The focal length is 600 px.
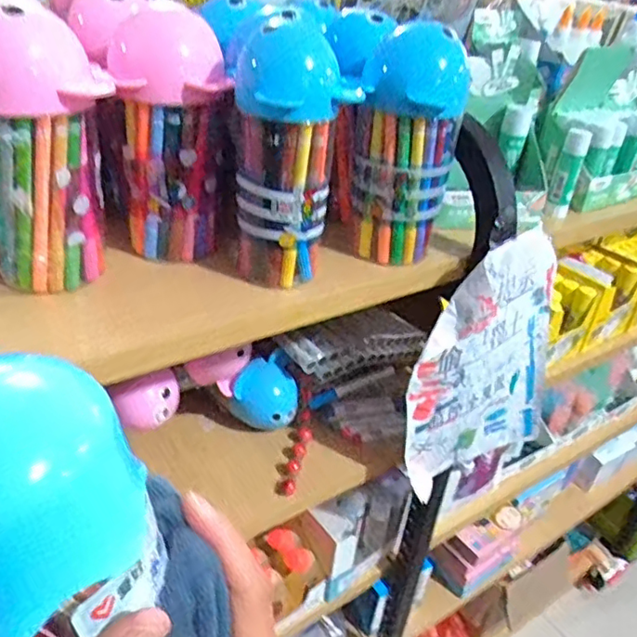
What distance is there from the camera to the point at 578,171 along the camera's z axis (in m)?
0.68

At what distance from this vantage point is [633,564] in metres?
1.50

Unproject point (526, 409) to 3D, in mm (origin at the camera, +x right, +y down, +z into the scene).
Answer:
(249, 110, 716)

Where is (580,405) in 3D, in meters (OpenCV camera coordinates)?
(0.463, 0.153, 1.052)

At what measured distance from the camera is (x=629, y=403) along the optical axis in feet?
3.82

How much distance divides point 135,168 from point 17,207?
0.10 metres

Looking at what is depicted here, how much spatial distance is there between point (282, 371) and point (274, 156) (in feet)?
0.99

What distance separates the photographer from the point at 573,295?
845 millimetres

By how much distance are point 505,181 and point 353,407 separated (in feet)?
1.04

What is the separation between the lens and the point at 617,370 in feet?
3.75

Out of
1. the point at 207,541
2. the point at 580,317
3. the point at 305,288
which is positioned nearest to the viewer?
the point at 207,541

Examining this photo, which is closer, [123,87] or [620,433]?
[123,87]

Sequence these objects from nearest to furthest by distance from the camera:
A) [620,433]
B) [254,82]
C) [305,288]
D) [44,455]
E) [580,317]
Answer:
[44,455] → [254,82] → [305,288] → [580,317] → [620,433]

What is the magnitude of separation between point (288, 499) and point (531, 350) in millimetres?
318

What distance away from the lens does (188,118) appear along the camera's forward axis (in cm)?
46.5

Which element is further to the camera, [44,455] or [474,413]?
[474,413]

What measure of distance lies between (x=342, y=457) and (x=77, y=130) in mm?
431

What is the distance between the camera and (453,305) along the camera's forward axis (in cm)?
55.3

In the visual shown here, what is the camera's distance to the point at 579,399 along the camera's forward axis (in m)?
1.04

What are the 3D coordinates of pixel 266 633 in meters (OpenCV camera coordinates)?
(-0.021, 0.126, 0.237)

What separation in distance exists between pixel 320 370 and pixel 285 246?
23.2 centimetres

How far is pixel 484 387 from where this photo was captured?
0.66 meters

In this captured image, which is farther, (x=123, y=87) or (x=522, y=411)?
(x=522, y=411)
